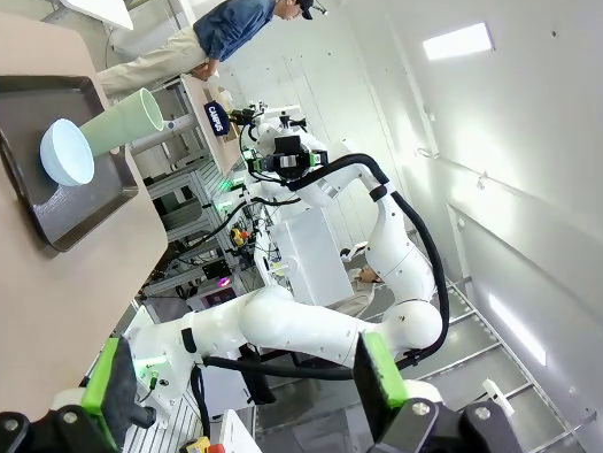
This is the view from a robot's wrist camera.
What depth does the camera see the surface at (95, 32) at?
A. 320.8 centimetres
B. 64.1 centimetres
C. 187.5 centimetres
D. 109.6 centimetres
A. 320.8 centimetres
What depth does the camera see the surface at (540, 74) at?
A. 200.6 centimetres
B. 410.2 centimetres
A. 200.6 centimetres
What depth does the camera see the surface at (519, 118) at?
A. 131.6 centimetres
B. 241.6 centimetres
B. 241.6 centimetres
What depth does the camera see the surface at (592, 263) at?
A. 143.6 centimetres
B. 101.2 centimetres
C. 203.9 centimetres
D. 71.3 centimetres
C. 203.9 centimetres
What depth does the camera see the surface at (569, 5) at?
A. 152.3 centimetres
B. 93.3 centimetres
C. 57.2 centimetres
A. 152.3 centimetres
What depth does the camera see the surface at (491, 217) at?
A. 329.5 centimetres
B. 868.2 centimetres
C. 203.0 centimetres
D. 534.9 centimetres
A. 329.5 centimetres
